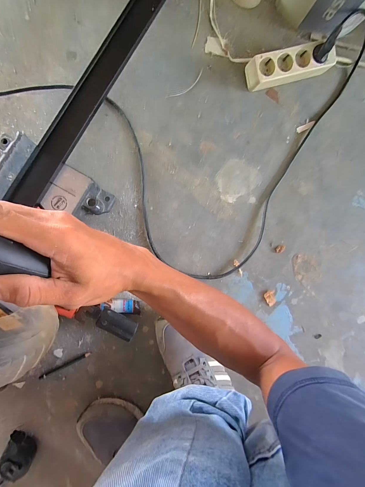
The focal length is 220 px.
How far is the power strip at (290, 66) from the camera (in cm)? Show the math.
Edges: (245, 76), (336, 53)
Physical span parallel to the image plane ≈ 21.4 cm
Apparent span = √((336 − 245)² + (76 − 53)²) = 94 px
Depth = focal length × physical span ÷ apparent span = 220 × 21.4 ÷ 94 = 50.1 cm
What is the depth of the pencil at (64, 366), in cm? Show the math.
Edges: (38, 378), (90, 352)
Physical span parallel to the image plane ≈ 11.8 cm
Apparent span = √((90 − 38)² + (378 − 352)²) = 58 px
Depth = focal length × physical span ÷ apparent span = 220 × 11.8 ÷ 58 = 44.8 cm
